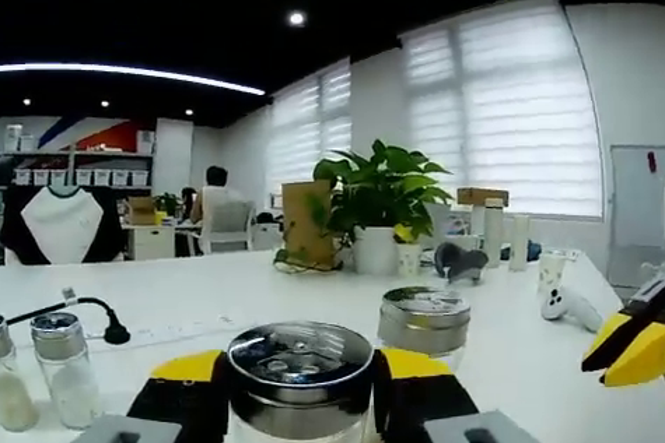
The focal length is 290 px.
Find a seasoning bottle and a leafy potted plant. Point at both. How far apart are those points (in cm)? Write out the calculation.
Seasoning bottle: at (65, 330), depth ≈ 14.5 cm
Leafy potted plant: at (382, 190), depth ≈ 72.7 cm
Difference across the image ≈ 40.0 cm
Depth difference = 72.7 - 14.5 = 58.2 cm
Straight-line distance = √(difference across the image² + depth difference²) = √(40.0² + 58.2²) = 70.6 cm
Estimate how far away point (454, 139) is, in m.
2.140
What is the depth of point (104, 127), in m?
4.072
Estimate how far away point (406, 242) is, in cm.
73.4
